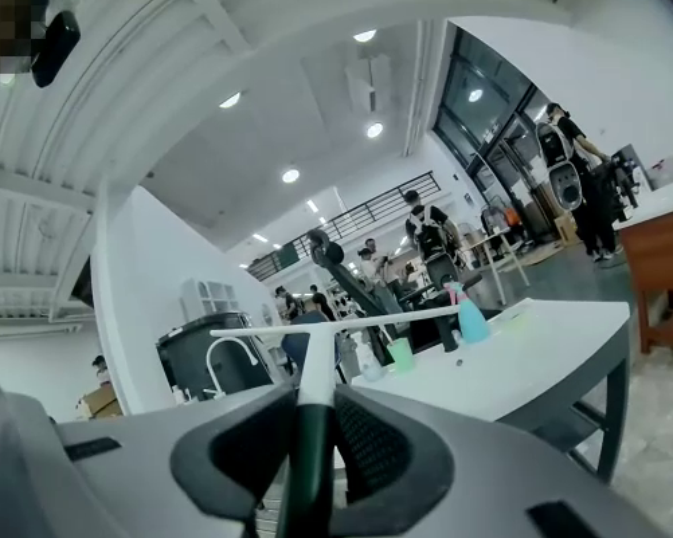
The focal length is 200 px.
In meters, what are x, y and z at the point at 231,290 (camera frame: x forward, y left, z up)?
(3.201, 1.801, -0.349)

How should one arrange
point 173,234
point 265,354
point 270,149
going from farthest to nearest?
point 270,149, point 173,234, point 265,354

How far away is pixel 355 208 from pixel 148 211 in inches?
210.41

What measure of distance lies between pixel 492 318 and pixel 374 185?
6452 millimetres

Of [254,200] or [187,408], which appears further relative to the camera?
[254,200]

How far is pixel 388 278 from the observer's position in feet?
12.044

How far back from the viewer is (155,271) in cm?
198.8

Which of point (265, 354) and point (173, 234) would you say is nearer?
point (265, 354)

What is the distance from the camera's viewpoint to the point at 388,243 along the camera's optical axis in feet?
19.400

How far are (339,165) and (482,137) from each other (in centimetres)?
397.2

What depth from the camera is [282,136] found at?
4511mm

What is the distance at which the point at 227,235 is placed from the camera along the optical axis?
6.414 metres

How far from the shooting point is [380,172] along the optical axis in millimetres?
6330

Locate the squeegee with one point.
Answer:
[319, 344]

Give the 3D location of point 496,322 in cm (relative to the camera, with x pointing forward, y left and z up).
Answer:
(55.2, -51.7, -16.0)

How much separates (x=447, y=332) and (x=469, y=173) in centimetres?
605.8

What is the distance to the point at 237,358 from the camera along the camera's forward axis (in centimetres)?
110.6

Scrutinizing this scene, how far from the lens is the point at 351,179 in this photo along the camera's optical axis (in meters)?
6.509
